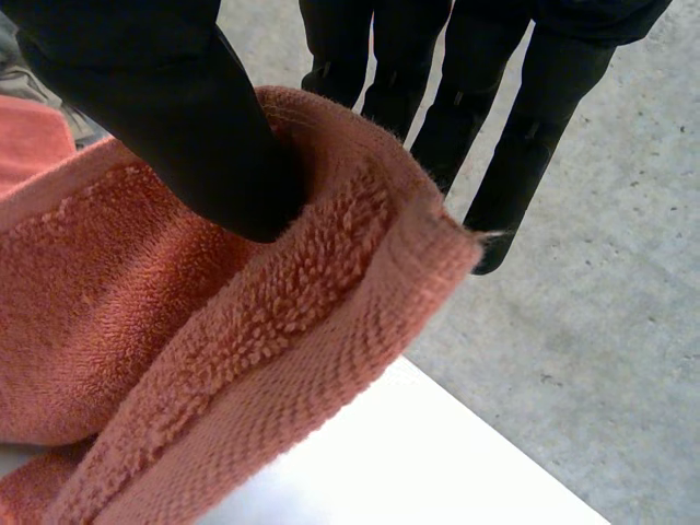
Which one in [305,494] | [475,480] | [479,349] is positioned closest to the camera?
[305,494]

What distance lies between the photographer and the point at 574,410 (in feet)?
1.89

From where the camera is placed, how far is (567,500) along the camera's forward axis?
1.807 ft

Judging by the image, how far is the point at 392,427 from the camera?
48.5 centimetres

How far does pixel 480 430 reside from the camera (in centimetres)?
58.4

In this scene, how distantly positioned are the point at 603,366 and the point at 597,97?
341 millimetres

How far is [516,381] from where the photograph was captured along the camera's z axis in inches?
23.53

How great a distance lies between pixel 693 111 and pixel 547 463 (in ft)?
1.58

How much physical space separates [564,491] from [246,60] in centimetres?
79.5

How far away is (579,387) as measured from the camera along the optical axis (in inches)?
22.39

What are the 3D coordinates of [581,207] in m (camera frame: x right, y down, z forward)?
(0.300, -0.066, 0.546)

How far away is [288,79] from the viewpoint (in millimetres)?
683

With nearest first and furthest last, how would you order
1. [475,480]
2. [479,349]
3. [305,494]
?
[305,494] < [475,480] < [479,349]

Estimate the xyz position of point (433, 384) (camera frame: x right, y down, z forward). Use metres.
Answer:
(0.125, 0.179, 0.614)

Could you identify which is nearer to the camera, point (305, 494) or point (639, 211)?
point (305, 494)

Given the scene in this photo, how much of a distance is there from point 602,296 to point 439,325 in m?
0.21

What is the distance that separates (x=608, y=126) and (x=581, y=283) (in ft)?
0.65

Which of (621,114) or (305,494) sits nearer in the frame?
(305,494)

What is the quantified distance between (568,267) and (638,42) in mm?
280

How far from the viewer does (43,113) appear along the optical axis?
1.740 ft

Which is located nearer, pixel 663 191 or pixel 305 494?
pixel 305 494

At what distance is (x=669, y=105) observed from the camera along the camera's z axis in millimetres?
500

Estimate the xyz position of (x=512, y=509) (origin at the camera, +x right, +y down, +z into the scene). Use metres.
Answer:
(0.184, 0.276, 0.471)
